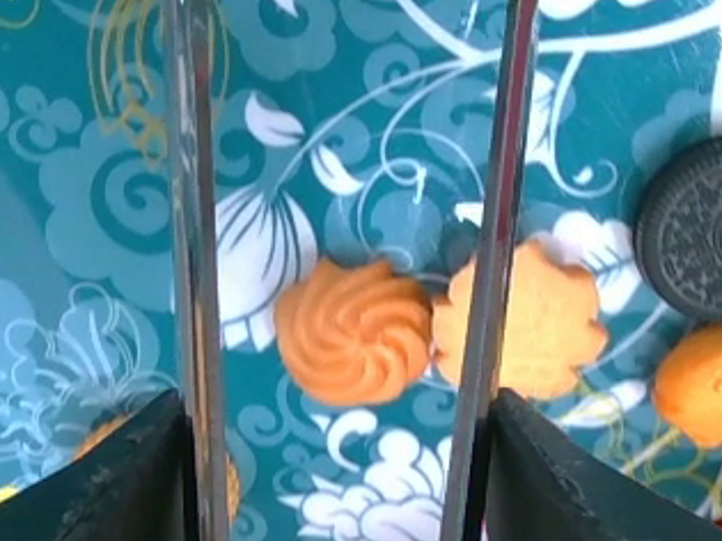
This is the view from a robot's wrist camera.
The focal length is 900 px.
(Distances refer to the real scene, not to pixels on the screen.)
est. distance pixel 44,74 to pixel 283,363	9.1 centimeters
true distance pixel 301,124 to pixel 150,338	7.2 centimeters
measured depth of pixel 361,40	20.8 centimeters
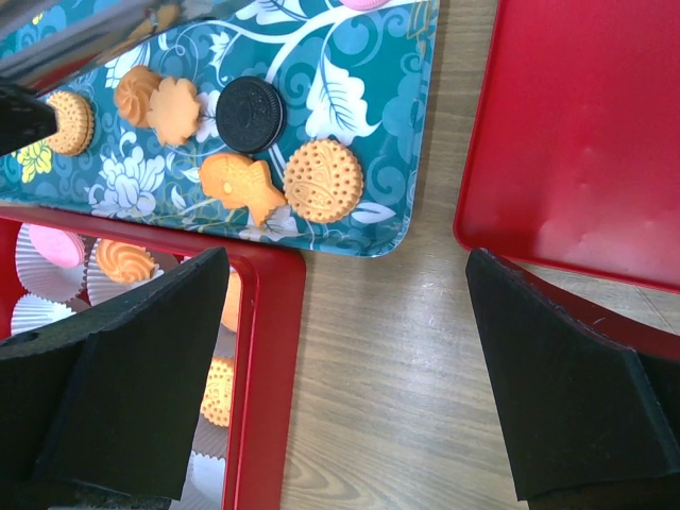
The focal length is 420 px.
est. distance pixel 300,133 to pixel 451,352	15.7 centimeters
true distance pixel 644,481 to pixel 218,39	30.1 centimeters
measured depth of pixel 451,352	23.5 centimeters
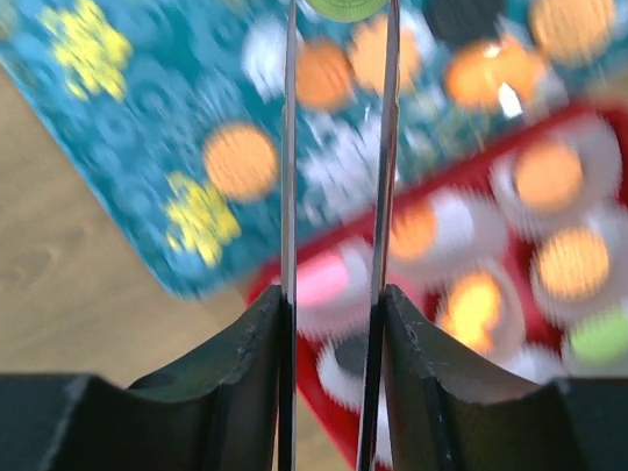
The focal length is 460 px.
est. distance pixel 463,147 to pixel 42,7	28.4 centimeters
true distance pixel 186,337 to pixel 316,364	10.8 centimeters
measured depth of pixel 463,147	29.3 centimeters
